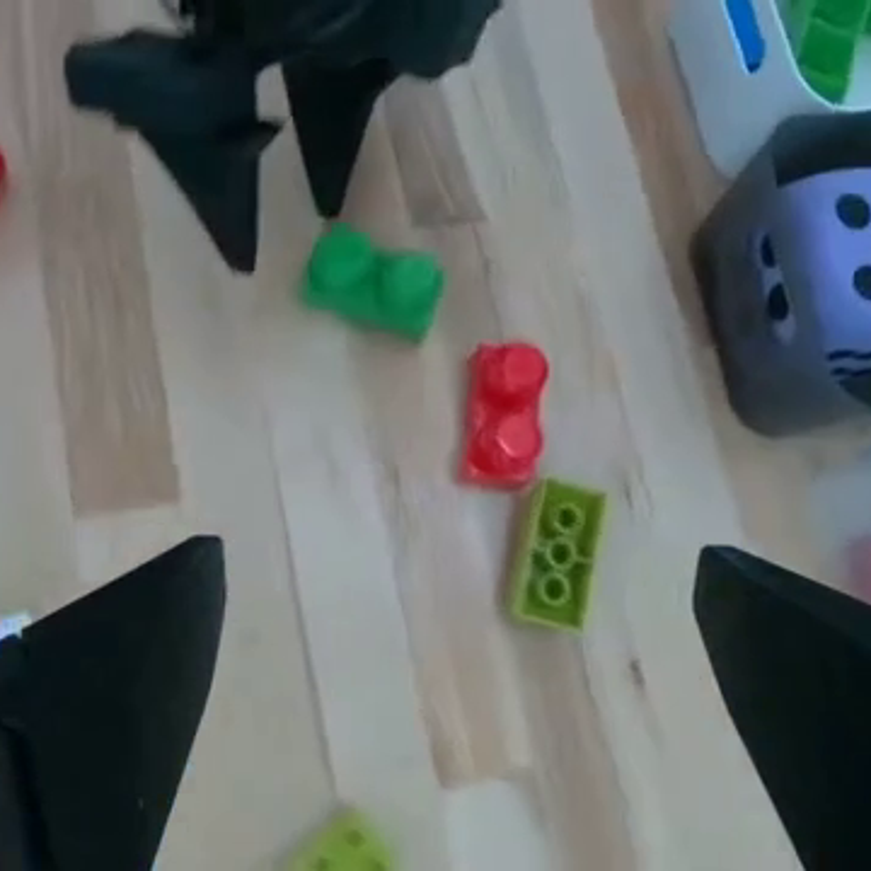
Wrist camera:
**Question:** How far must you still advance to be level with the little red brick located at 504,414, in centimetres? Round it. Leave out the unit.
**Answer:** 23

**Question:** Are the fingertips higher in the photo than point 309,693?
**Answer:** yes

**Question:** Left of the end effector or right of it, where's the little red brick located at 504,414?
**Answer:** right

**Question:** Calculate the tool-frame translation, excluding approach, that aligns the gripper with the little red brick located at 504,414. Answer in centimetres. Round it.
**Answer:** right by 4 and down by 6

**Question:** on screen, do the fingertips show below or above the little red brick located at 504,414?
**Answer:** below

